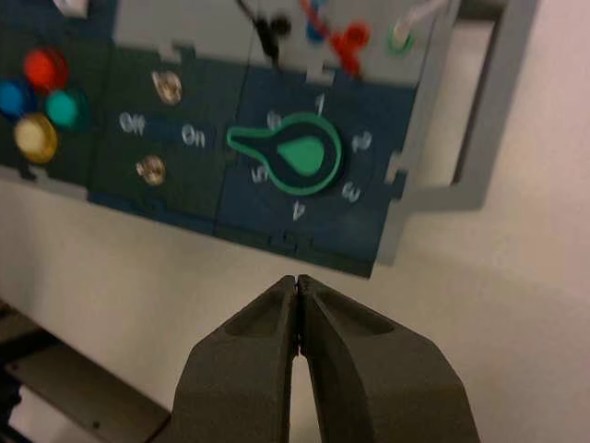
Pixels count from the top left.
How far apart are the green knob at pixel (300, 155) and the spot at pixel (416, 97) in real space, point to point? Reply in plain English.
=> Measured point to point, the green knob at pixel (300, 155) and the spot at pixel (416, 97) are 0.069 metres apart.
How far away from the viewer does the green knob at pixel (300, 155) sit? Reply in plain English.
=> As far as I can tell, the green knob at pixel (300, 155) is 0.207 metres from the camera.
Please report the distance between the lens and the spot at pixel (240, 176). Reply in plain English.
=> The camera is separated from the spot at pixel (240, 176) by 0.236 metres.
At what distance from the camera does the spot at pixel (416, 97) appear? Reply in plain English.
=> The picture puts the spot at pixel (416, 97) at a depth of 0.212 metres.
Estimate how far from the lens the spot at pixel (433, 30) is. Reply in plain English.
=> The scene depth at the spot at pixel (433, 30) is 0.208 metres.
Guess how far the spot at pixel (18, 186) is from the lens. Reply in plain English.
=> The range from the camera to the spot at pixel (18, 186) is 0.387 metres.
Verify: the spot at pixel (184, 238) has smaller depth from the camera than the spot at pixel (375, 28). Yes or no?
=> no
